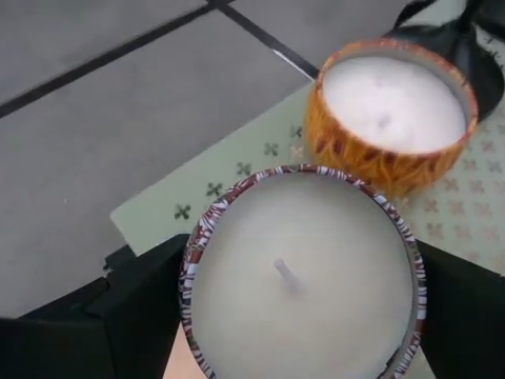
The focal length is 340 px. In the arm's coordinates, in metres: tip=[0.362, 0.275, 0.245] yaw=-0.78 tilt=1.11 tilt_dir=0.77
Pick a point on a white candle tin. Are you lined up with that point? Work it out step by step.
White candle tin: pixel (303, 276)
Spot straight below the gripper: (292, 252)
Offset right in the picture ≈ 0.001 m
Offset up in the picture ≈ -0.016 m
Picture right, in the arm's axes = (cos(yaw), sin(yaw)) = (cos(-0.78), sin(-0.78)) = (0.711, -0.703)
Picture up, in the arm's axes = (-sin(yaw), cos(yaw)) = (0.703, 0.711)
Move = offset right × picture right + offset up × picture up = 0.001 × (0.711, -0.703) + (-0.016) × (0.703, 0.711) = (-0.011, -0.012) m
Target = tip + move = (0.362, 0.275) + (-0.011, -0.012) = (0.351, 0.263) m
Length of the move = √((-0.011)² + (-0.012)²) = 0.016 m
Lined up (within 0.02 m)? 0.016 < 0.02, so yes
